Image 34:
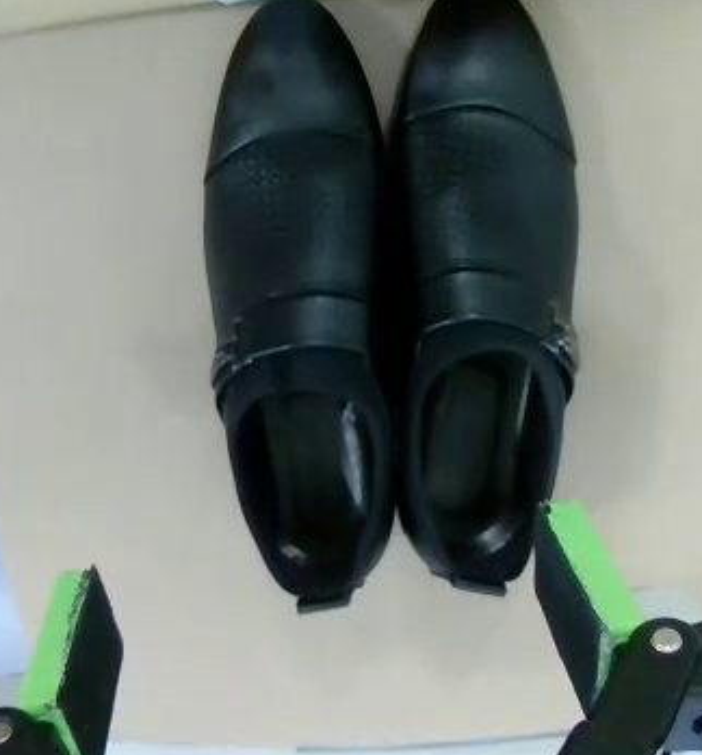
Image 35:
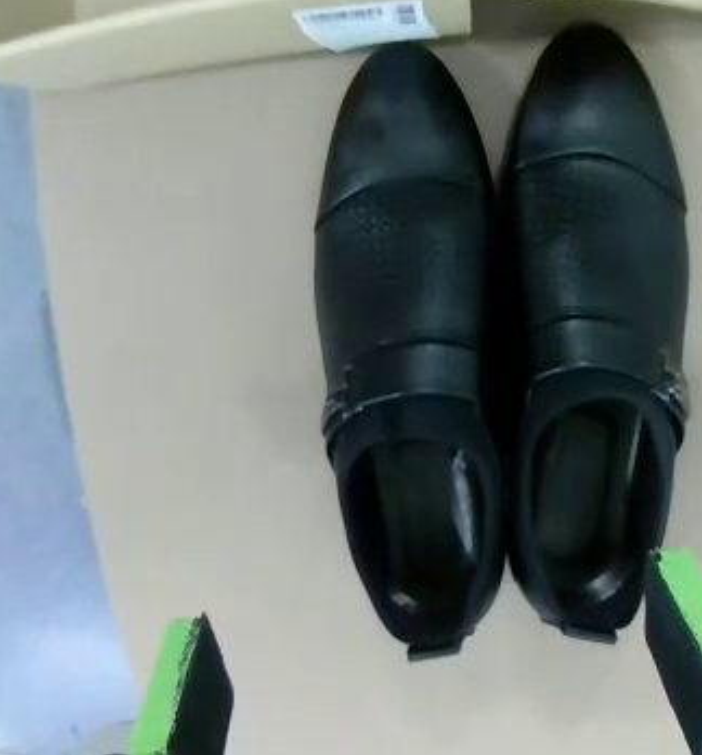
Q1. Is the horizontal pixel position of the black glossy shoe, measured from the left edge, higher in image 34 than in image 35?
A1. no

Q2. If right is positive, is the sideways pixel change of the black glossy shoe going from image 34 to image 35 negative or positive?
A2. positive

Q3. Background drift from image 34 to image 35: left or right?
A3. right

